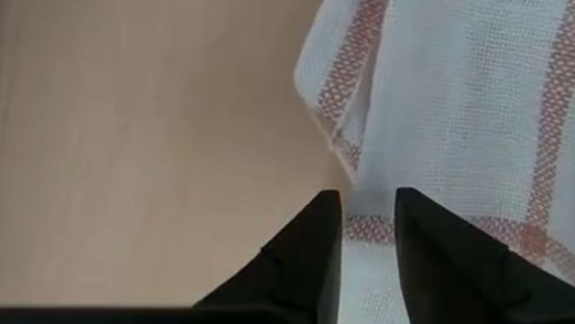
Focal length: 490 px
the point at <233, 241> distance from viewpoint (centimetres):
15.0
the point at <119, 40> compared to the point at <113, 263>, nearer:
point at <119, 40>
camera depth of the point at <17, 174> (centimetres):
15.2
